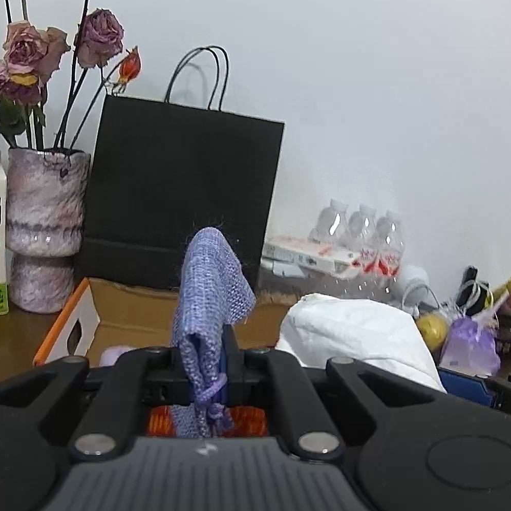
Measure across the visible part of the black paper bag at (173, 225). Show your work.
Physical span ≈ 26.2 cm
Edges: (163, 290), (194, 107)
Span in pixels = sqrt((194 - 163)^2 + (290 - 107)^2) = 186 px
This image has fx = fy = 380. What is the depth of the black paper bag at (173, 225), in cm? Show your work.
Depth = focal length * physical span / span in pixels = 380 * 26.2 / 186 = 53.5 cm
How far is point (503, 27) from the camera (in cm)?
62.0
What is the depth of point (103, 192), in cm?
51.3
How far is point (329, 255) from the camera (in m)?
0.556
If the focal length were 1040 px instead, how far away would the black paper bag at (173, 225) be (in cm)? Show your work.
Depth = focal length * physical span / span in pixels = 1040 * 26.2 / 186 = 146.5 cm
